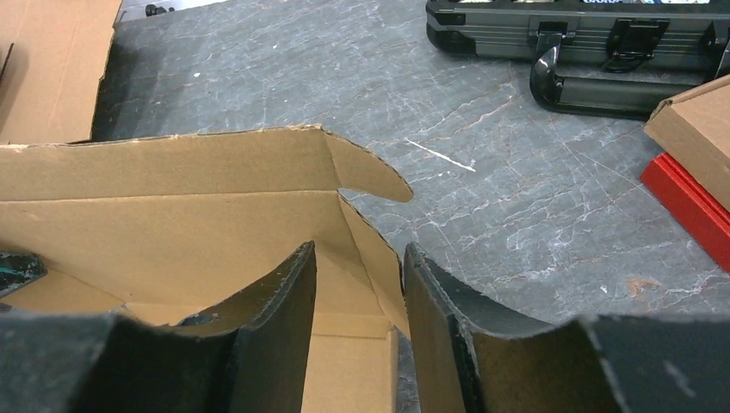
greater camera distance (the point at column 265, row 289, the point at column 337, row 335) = the point at column 337, row 335
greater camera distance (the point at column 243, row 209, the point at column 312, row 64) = the point at column 312, row 64
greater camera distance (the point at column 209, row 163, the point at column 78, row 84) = the point at column 78, row 84
